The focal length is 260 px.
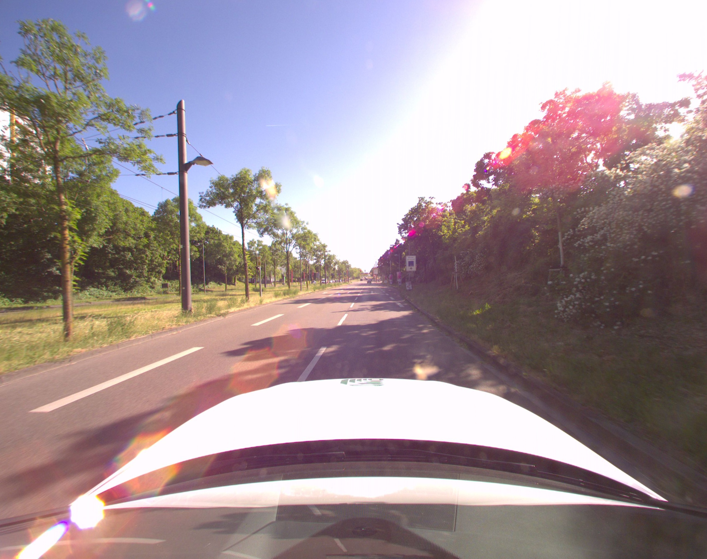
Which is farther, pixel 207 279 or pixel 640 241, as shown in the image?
pixel 207 279

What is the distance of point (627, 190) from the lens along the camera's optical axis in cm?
546

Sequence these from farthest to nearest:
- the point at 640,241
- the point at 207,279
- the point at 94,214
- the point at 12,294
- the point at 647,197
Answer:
the point at 207,279, the point at 12,294, the point at 94,214, the point at 640,241, the point at 647,197

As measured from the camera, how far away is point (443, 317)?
30.5 feet

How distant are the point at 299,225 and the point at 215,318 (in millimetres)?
17598

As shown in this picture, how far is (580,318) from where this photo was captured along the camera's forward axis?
6.25 m

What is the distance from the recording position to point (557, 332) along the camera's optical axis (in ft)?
19.9

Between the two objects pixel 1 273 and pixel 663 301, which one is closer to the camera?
pixel 663 301

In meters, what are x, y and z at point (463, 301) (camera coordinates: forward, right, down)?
(12.47, 4.93, 1.10)

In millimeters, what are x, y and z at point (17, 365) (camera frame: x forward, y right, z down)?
(4434, -5720, 1448)

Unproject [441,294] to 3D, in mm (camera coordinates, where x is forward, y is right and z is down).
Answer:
(17309, 5444, 1100)

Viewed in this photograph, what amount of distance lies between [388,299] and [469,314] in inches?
429

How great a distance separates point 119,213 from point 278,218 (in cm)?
1212

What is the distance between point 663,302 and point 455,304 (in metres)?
6.86

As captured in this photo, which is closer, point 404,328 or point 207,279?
point 404,328

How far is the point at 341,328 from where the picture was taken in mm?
8265

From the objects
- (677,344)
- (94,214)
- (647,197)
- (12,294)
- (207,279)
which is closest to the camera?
(677,344)

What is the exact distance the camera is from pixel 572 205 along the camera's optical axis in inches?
391

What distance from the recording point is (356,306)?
1512 centimetres

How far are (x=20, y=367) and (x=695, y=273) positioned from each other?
12.8 m

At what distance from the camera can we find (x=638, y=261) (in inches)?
218

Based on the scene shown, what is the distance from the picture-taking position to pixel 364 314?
459 inches

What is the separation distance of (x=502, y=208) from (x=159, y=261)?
42024mm
